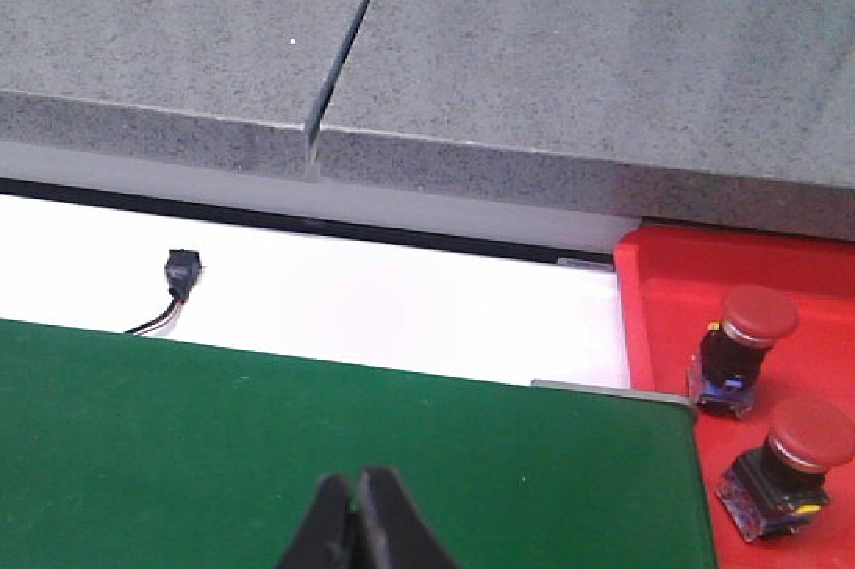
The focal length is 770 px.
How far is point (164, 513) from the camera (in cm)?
33.0
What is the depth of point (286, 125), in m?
0.490
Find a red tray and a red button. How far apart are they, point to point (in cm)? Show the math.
Red tray: pixel (676, 271), depth: about 52.3 cm
Red button: pixel (812, 430), depth: about 35.3 cm
Difference in the image plane: about 8.5 cm
Depth difference = 52.3 - 35.3 = 17.0 cm
Straight-line distance = sqrt(difference in the image plane^2 + depth difference^2) = sqrt(8.5^2 + 17.0^2) = 19.0 cm
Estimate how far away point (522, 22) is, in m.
0.594
